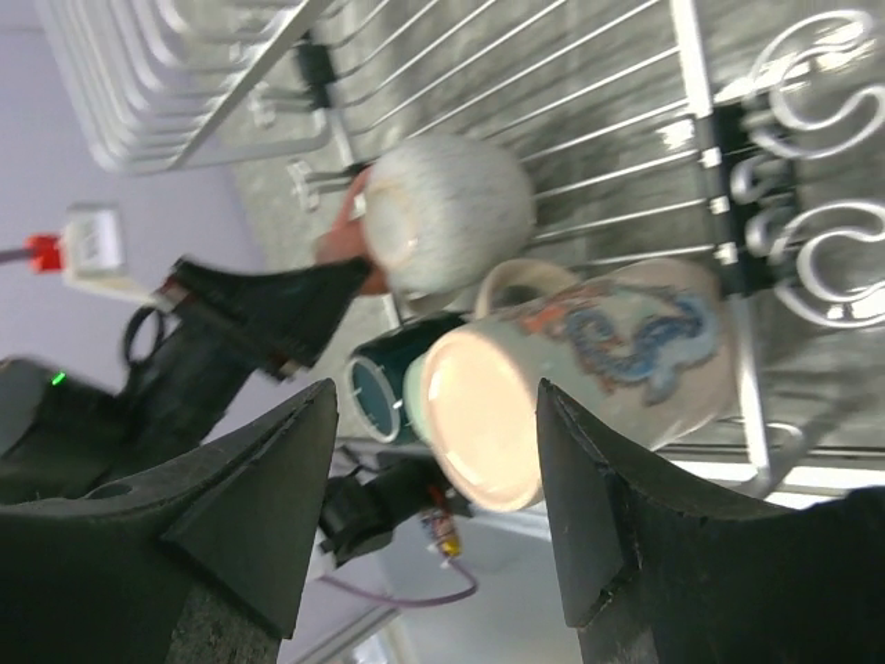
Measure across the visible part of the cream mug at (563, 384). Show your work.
Actual span ≈ 14.5 cm
Opposite edges: (430, 444), (723, 314)
Apparent span = sqrt((723 - 430)^2 + (444 - 314)^2) = 321 px
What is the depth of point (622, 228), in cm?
34.8
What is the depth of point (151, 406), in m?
0.31
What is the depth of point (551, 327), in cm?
20.9
